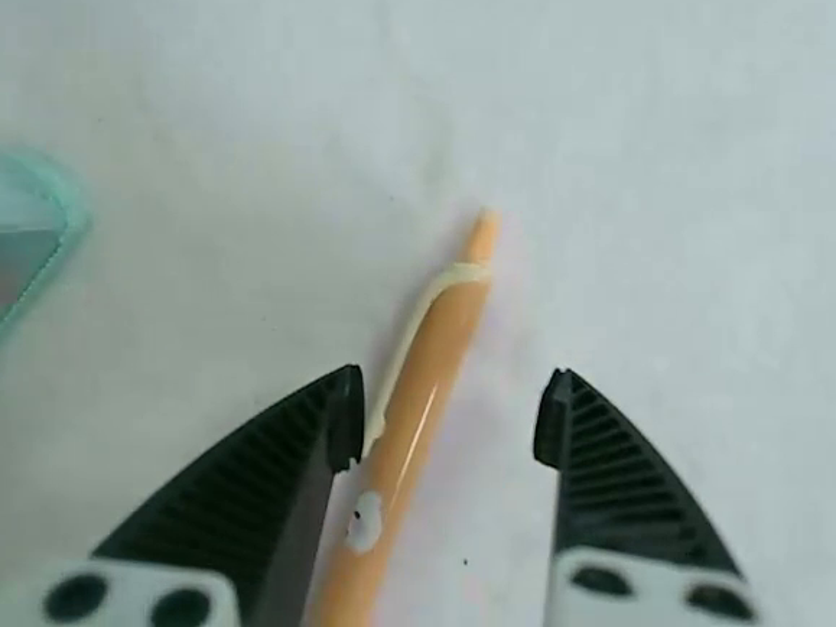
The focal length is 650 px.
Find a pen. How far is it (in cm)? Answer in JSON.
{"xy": [410, 402], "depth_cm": 17.0}
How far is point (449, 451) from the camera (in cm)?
18.6
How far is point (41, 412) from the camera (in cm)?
18.2
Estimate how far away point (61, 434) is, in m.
0.183
